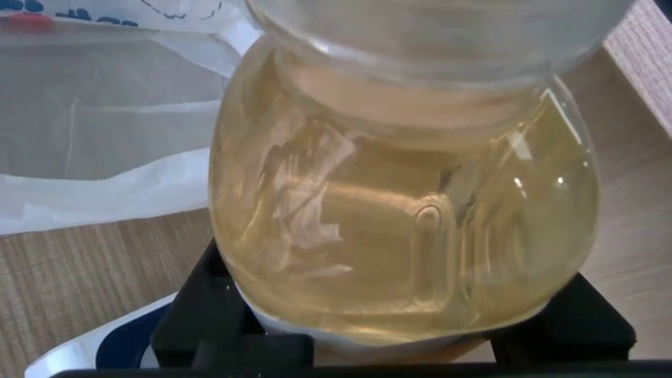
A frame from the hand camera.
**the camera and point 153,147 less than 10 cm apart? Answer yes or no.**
no

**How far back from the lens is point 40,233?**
~17.2 cm

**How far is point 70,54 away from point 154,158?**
~9.2 cm

